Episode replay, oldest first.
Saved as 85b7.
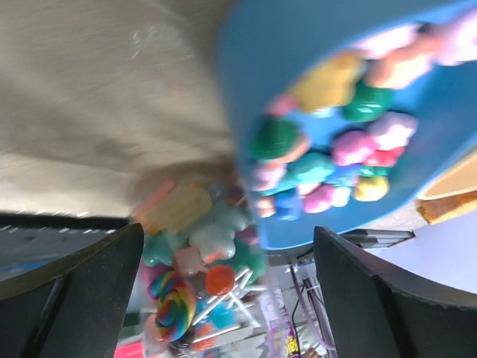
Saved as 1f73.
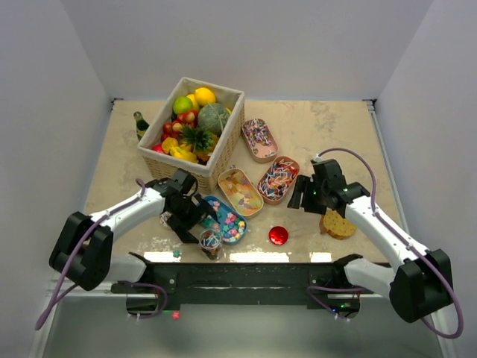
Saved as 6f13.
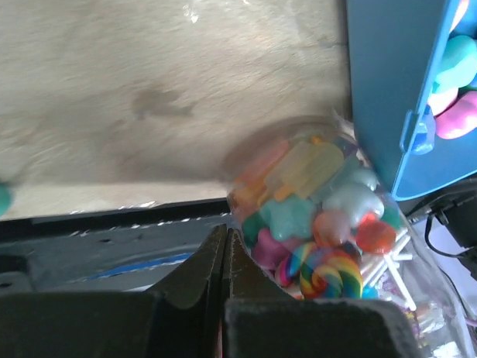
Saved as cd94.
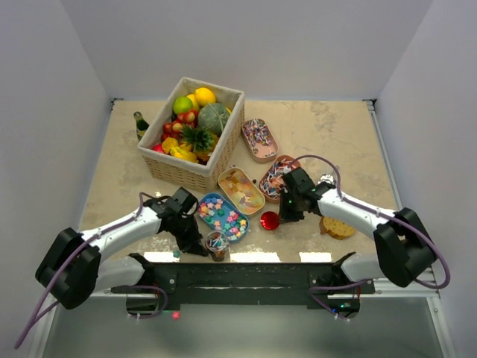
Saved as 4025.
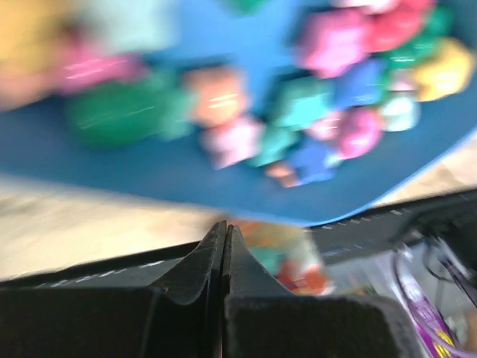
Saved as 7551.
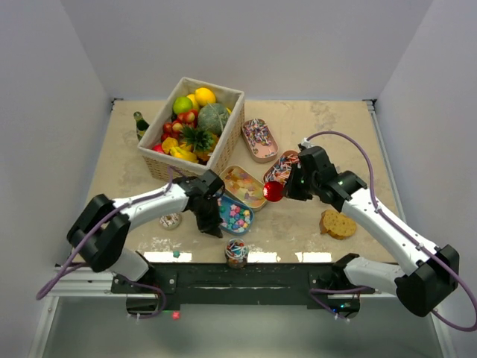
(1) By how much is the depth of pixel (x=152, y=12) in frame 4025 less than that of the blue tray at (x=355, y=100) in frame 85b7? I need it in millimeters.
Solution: 57
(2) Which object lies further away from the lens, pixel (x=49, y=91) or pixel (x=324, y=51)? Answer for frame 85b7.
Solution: pixel (x=49, y=91)
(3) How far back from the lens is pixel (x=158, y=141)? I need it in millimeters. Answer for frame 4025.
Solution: 114
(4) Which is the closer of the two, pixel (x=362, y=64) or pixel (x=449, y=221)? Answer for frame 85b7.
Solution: pixel (x=362, y=64)
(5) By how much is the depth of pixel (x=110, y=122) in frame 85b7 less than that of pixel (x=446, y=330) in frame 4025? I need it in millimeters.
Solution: 504
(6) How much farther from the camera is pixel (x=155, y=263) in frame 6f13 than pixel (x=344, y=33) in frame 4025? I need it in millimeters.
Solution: 122
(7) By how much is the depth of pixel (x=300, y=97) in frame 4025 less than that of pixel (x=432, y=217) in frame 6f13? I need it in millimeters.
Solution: 324
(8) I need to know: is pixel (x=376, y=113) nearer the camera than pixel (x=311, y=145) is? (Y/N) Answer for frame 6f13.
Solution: Y.
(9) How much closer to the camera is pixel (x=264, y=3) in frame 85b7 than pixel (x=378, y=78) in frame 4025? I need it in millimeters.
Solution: 37
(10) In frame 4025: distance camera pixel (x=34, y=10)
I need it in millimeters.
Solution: 66
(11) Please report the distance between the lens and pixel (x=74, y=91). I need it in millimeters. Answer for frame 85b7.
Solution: 106
